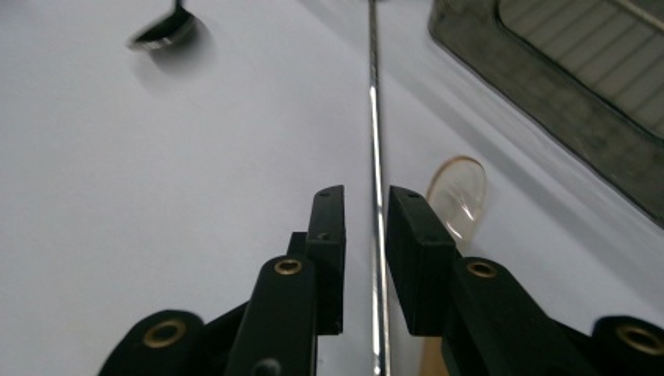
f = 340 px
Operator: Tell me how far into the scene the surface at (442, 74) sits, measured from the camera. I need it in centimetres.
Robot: The camera is 17.4 cm from the surface at (442, 74).
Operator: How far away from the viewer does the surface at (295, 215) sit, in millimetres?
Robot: Depth: 152 mm.
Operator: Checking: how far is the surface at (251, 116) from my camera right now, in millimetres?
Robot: I'd say 174 mm.
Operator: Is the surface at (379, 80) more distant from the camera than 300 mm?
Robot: Nope.
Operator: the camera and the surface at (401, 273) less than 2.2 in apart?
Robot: Nope.
